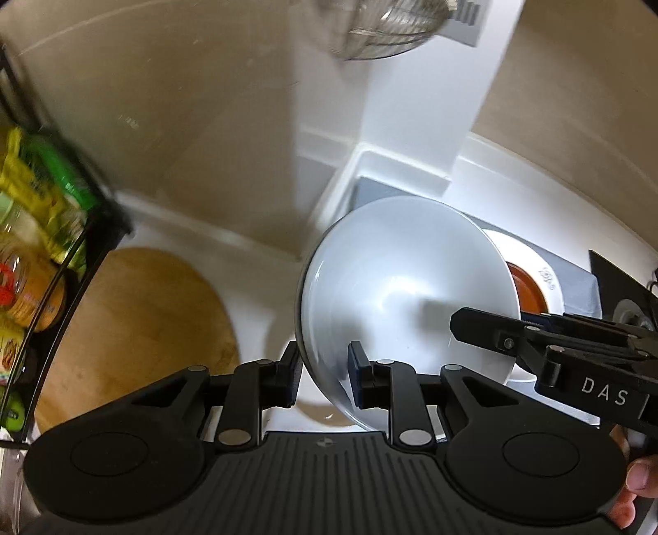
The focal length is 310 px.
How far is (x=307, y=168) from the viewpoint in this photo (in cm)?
24.5

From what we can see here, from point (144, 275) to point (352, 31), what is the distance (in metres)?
0.372

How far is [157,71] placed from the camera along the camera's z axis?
16.2 centimetres

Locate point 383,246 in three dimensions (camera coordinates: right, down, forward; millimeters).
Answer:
(29, -16, 158)

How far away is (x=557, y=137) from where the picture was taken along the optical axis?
1.318ft

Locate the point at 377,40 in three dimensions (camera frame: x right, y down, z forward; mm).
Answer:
(37, -177, 178)

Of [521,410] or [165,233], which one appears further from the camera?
[165,233]

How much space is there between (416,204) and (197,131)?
183 mm

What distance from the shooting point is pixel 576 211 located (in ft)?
1.605

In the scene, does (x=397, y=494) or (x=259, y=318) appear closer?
(x=397, y=494)

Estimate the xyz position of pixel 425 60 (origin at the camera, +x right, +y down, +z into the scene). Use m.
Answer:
(0.117, -0.260, 0.289)

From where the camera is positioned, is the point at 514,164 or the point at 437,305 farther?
the point at 514,164

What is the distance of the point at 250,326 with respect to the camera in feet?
1.192

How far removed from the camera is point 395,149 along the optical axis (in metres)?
0.430

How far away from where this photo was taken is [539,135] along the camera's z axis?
419 millimetres

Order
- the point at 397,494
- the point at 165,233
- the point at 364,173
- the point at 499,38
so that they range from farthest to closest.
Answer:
the point at 364,173 > the point at 165,233 > the point at 499,38 > the point at 397,494

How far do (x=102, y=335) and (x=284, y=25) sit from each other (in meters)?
0.400

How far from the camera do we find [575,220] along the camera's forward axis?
1.629 ft

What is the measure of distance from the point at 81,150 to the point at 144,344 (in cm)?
27.3

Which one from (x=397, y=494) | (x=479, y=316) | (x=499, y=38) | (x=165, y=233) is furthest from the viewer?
(x=165, y=233)

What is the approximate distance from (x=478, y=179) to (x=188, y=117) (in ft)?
1.643

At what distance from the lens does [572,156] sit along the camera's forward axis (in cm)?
41.3

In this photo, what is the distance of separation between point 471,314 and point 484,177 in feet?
1.517
